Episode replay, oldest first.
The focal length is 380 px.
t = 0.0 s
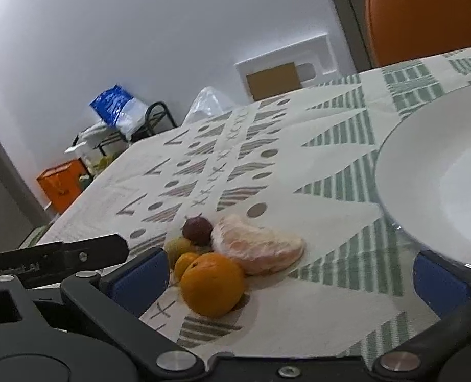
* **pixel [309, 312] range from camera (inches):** 8.3
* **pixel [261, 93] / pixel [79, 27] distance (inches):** 43.3
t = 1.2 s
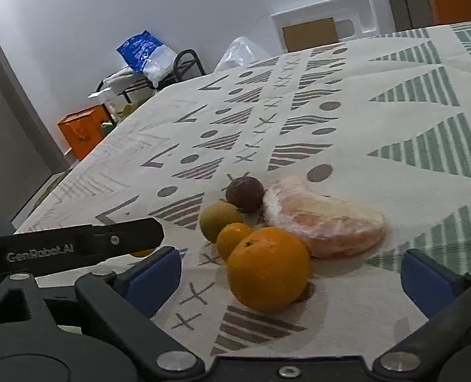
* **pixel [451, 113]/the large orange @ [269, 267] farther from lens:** pixel [451, 113]
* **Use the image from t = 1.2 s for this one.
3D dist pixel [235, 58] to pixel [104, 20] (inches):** 35.2
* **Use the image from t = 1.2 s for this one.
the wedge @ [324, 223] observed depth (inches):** 7.7
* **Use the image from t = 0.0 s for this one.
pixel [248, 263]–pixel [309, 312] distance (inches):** 2.3
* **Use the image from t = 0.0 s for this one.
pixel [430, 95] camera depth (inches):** 13.3
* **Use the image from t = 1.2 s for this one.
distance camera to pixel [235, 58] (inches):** 63.4
